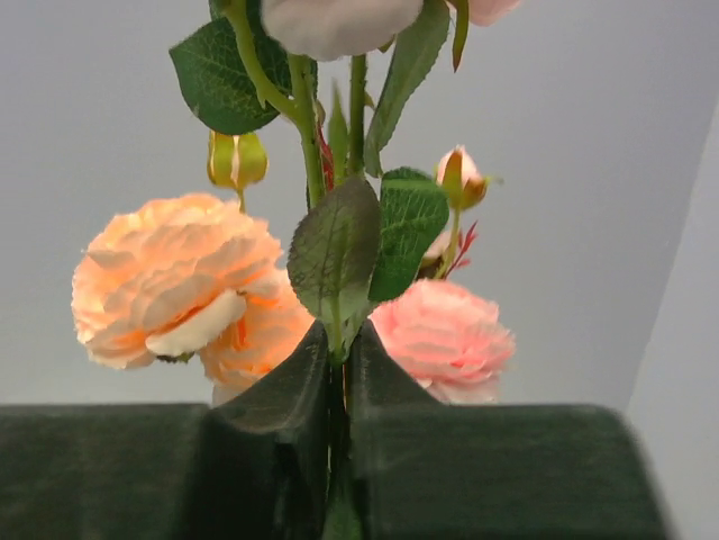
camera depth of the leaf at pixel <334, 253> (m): 0.09
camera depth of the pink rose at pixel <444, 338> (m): 0.19
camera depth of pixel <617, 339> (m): 0.53
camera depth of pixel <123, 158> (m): 0.44
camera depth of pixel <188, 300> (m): 0.15
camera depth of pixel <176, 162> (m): 0.45
